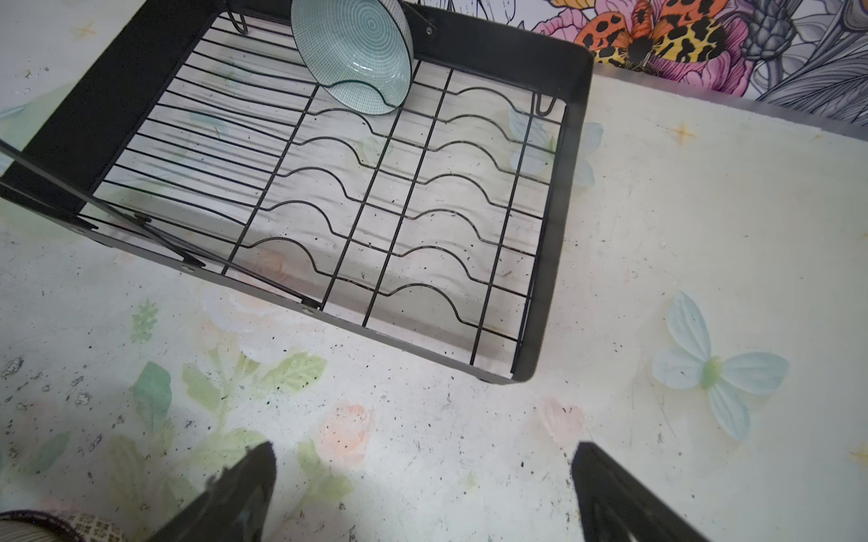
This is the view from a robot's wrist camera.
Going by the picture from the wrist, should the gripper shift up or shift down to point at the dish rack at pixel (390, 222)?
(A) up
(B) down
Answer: (A) up
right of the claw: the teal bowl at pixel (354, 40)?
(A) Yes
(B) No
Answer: (B) No
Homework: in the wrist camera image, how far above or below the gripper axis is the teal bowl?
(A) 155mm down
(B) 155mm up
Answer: (B) 155mm up
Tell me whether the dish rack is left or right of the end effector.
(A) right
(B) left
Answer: (B) left
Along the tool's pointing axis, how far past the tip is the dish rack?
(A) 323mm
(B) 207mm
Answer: (B) 207mm
